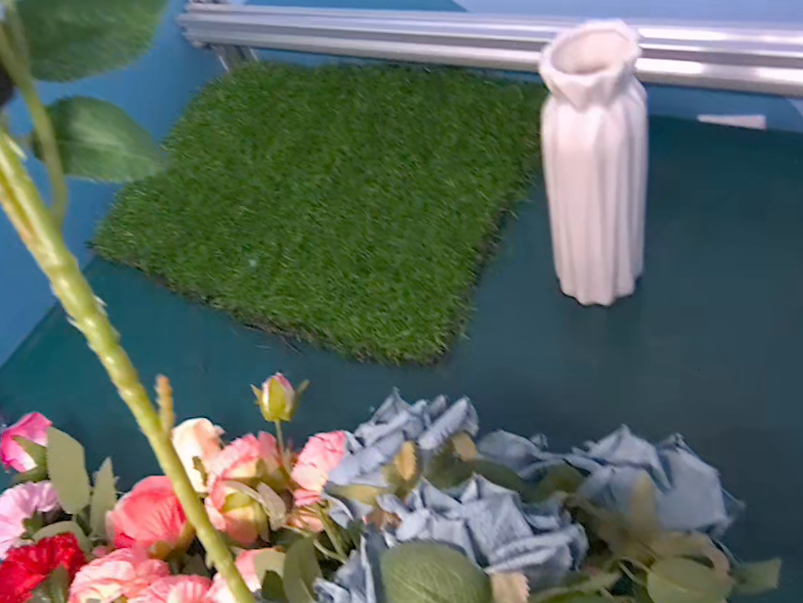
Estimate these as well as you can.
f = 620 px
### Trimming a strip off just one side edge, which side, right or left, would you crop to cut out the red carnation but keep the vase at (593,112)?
Left.

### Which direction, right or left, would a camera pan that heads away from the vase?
Left.

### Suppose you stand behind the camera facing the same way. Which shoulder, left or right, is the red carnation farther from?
Right.

